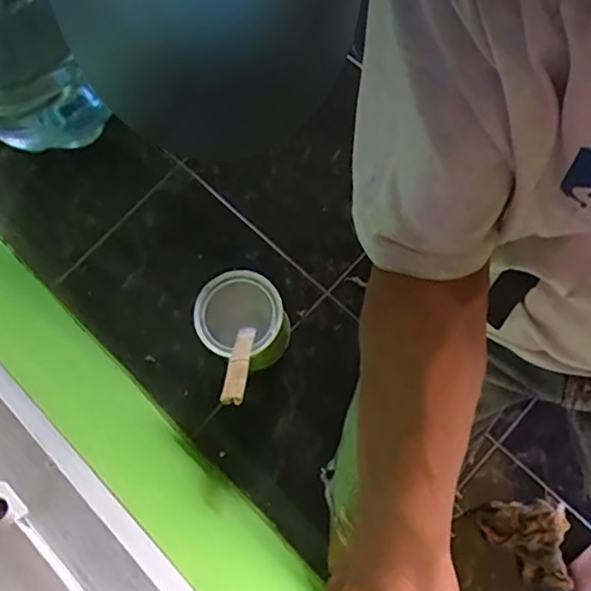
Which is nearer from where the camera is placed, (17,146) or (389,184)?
(389,184)

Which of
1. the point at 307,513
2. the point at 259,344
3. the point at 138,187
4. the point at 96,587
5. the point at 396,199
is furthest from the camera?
the point at 138,187

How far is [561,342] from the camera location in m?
0.500

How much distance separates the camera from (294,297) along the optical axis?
828 mm

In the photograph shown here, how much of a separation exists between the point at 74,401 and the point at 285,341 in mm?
292

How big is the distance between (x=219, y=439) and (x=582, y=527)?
18.17 inches

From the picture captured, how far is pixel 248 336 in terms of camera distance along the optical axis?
0.719 meters

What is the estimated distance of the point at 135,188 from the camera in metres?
1.016

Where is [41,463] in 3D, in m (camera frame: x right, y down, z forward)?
(-0.171, 0.113, 0.405)

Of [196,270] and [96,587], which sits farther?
[196,270]

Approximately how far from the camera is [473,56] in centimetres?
25.4

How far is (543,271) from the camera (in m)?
0.417

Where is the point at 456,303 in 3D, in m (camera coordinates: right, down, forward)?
(0.089, 0.005, 0.334)

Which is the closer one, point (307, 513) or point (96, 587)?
point (96, 587)

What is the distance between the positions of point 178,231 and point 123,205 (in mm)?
261

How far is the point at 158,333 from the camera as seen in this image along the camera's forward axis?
82.8 cm

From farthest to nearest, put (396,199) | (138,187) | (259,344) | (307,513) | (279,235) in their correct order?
(138,187)
(279,235)
(307,513)
(259,344)
(396,199)

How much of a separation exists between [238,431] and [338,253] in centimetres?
28.1

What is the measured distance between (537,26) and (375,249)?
14.4 cm

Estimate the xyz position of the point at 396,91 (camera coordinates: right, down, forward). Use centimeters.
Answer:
(5.3, -10.6, 31.3)

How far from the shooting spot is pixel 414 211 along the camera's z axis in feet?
1.045

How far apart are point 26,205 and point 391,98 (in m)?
0.765

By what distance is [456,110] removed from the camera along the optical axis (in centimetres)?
26.9
